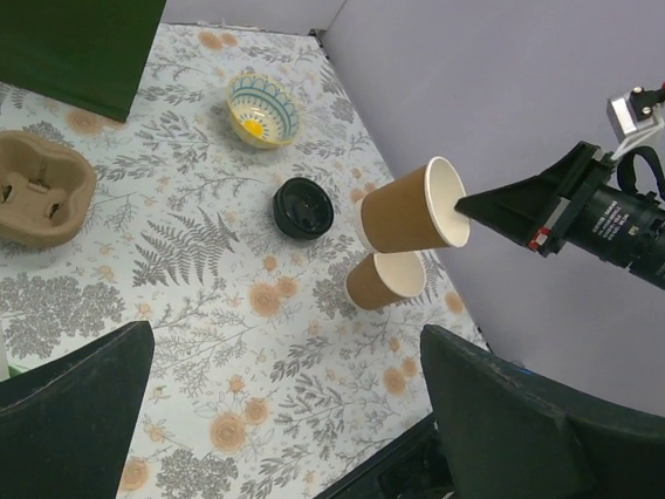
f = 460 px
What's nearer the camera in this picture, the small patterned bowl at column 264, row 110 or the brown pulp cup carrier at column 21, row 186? the brown pulp cup carrier
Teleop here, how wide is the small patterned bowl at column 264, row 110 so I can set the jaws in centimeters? 10.3 cm
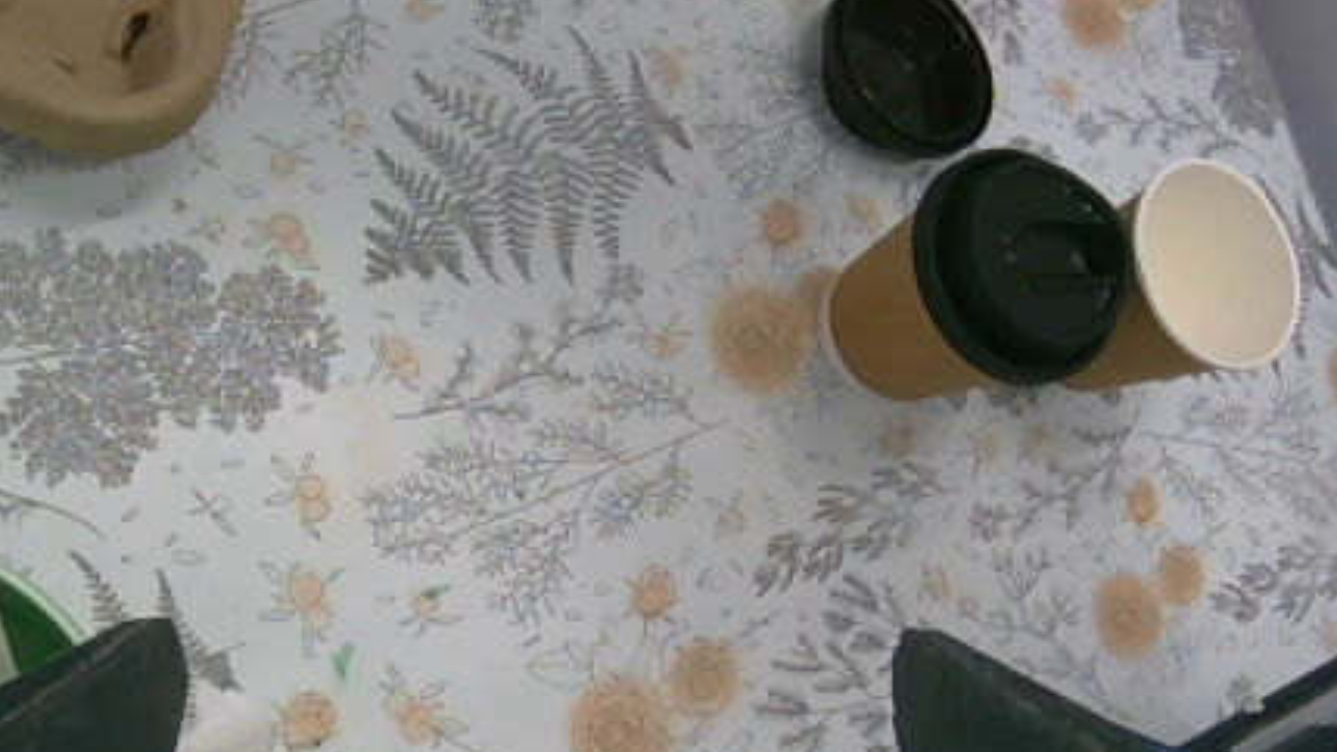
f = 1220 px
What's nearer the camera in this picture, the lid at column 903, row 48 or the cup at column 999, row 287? the cup
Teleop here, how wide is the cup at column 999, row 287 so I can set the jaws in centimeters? 8.0 cm
